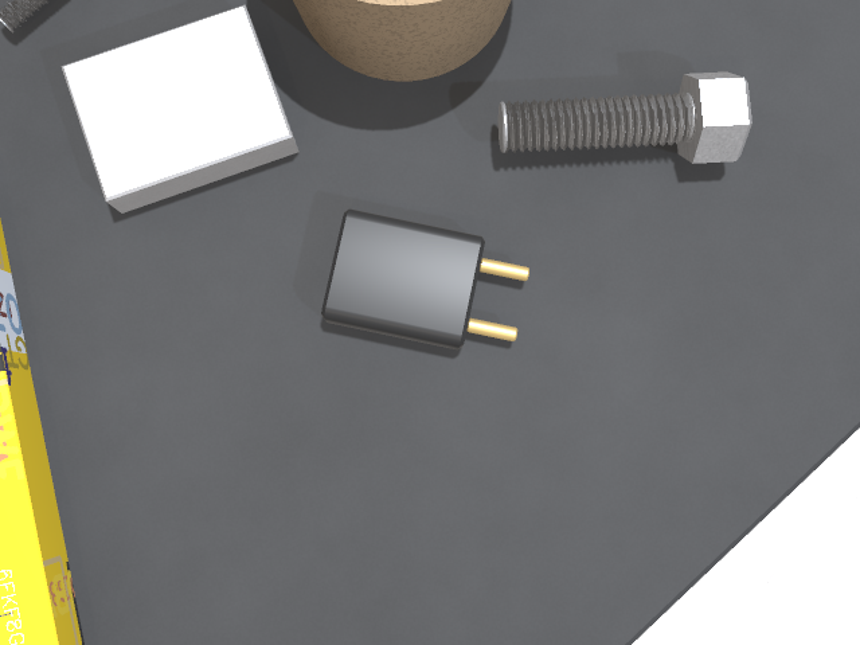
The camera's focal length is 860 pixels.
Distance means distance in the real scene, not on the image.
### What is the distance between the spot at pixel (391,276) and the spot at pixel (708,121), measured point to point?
approx. 4.1 in

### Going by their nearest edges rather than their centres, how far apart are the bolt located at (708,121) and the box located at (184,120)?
approx. 2.5 in

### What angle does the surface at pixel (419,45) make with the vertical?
approx. 5 degrees

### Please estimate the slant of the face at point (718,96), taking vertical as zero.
approx. 90 degrees

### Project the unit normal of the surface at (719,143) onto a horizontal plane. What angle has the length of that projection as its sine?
approx. 60 degrees

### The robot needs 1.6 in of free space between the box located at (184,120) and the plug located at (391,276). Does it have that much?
no

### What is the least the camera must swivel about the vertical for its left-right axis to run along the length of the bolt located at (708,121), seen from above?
approx. 3 degrees

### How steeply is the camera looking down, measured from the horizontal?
approx. 83 degrees

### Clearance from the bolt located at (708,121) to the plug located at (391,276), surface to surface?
approx. 1.1 in

